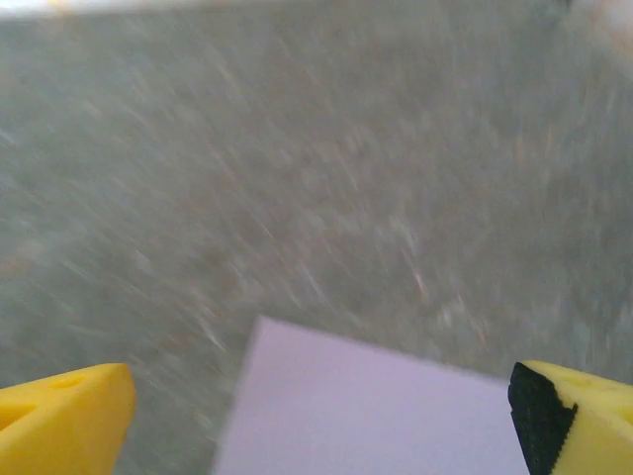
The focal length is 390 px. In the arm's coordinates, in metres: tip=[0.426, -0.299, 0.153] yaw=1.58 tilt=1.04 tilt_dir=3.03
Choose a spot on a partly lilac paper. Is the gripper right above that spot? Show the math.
Partly lilac paper: pixel (328, 405)
Where the gripper would land: (270, 441)
Error right in the image ≈ 0.030 m
Error up in the image ≈ 0.018 m
Image right, in the arm's axes = (cos(yaw), sin(yaw)) = (cos(1.58), sin(1.58)) = (-0.009, 1.000)
Image up, in the arm's axes = (-sin(yaw), cos(yaw)) = (-1.000, -0.009)
Move = error right × image right + error up × image up = 0.030 × (-0.009, 1.000) + 0.018 × (-1.000, -0.009) = (-0.018, 0.030) m
Target = tip + move = (0.426, -0.299) + (-0.018, 0.030) = (0.408, -0.269) m
Length of the move = √((-0.018)² + 0.030²) = 0.035 m
Lined up (within 0.02 m)? 0.035 ≥ 0.02, so no
